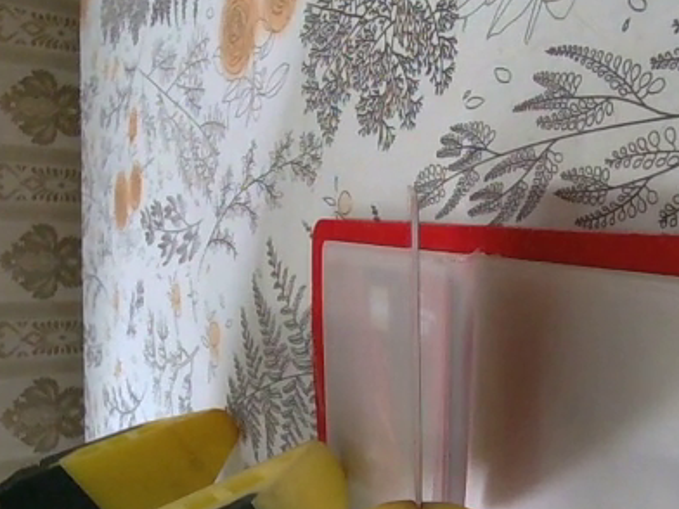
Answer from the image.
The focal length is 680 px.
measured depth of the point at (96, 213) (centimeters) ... 54
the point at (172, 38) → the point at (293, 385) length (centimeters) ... 21
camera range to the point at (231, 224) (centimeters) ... 29
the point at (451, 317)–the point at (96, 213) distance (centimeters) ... 44
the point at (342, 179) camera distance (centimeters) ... 21
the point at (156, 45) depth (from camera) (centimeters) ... 39
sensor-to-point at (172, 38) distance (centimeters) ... 36
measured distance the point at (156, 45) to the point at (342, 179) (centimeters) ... 23
